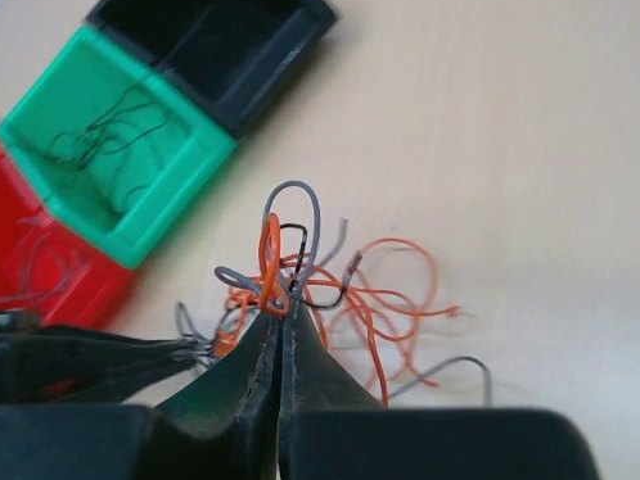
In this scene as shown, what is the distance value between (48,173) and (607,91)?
39.1cm

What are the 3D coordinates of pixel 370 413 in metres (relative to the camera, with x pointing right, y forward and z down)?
(0.003, 0.033, 0.012)

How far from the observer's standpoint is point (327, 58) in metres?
0.40

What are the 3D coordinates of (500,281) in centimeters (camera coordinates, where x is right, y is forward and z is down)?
(10.0, 28.3, 2.3)

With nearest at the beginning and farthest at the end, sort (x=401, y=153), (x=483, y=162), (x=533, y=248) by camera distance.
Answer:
(x=533, y=248) < (x=483, y=162) < (x=401, y=153)

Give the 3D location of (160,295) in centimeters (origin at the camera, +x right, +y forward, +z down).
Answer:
(-12.2, 38.3, 4.3)

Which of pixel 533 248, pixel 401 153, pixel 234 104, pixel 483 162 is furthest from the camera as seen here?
pixel 234 104

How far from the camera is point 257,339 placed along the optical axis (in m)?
0.11

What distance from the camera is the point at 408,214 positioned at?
0.32 m

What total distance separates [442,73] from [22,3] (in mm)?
617

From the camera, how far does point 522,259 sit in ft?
0.93

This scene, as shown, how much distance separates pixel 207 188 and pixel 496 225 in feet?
0.72

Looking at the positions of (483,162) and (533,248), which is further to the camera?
(483,162)

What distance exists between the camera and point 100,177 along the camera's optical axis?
1.487ft

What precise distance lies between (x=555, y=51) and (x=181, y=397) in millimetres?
324

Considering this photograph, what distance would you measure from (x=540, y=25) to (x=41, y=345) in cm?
33.7

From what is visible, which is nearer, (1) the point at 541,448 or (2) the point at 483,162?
(1) the point at 541,448

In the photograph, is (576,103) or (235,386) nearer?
(235,386)

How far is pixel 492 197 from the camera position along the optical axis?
303 mm

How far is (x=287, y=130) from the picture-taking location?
389 millimetres

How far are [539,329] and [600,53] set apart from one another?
0.17 metres

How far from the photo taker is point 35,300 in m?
0.43

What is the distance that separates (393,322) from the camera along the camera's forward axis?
0.985 ft
